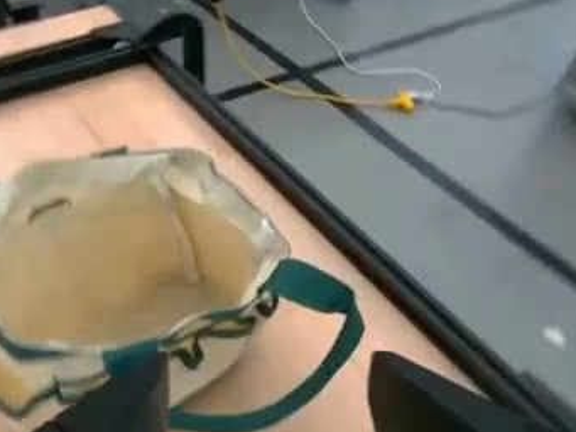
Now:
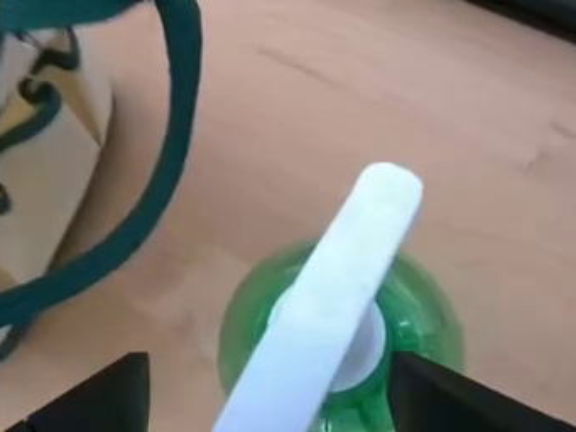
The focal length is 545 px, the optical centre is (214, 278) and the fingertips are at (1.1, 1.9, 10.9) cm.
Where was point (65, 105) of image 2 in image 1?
[248, 333]
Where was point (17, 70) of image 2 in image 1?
[249, 305]
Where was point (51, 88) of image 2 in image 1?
[254, 321]
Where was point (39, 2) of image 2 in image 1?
[296, 286]
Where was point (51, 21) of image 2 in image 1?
[292, 299]
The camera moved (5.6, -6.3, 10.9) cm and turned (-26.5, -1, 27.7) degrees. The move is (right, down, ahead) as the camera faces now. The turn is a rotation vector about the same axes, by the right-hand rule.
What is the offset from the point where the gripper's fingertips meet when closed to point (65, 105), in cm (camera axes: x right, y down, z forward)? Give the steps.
In image 1: (248, 333)
Lens distortion: small
With the camera's turn undone = (248, 333) rotated by (26.5, 1, -27.7) degrees = (220, 55)
Shift in x = 220 - 65 = 155 px
Pixels from centre = 220 - 214 = 6 px
Depth = (focal length · move right - pixels from centre · move ahead) / shift = (545 · 5.6 - 6 · 10.9) / 155 = (3052 - 65.4) / 155 = 2986.6 / 155 = 19.3 cm
Right of the camera = (x - centre x) · depth / focal length = (65 - 214) · 19.3 / 545 = -5.3 cm
Down from the camera = (y - centre y) · depth / focal length = (105 - 278) · 19.3 / 545 = -6.1 cm
From the fingertips = (right, down, depth) - fingertips = (-5.3, -6.1, 19.3) - (1.1, 1.9, 10.9) = (-6.4, -8.0, 8.4) cm
If I closed now, would that point be between the fingertips? no
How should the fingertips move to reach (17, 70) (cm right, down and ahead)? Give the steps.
In image 1: (249, 305)
Lens distortion: small
With the camera's turn undone = (249, 305) rotated by (26.5, 1, -27.7) degrees = (207, 25)
Shift in x = 207 - 17 = 190 px
Pixels from centre = 207 - 214 = -7 px
Depth = (focal length · move right - pixels from centre · move ahead) / shift = (545 · 5.6 - (-7) · 10.9) / 190 = (3052 - (-76.3)) / 190 = 3128.3 / 190 = 16.5 cm
Right of the camera = (x - centre x) · depth / focal length = (17 - 214) · 16.5 / 545 = -6.0 cm
Down from the camera = (y - centre y) · depth / focal length = (70 - 278) · 16.5 / 545 = -6.3 cm
From the fingertips = (right, down, depth) - fingertips = (-6.0, -6.3, 16.5) - (1.1, 1.9, 10.9) = (-7.1, -8.2, 5.6) cm
If I closed now, would that point be between the fingertips? no
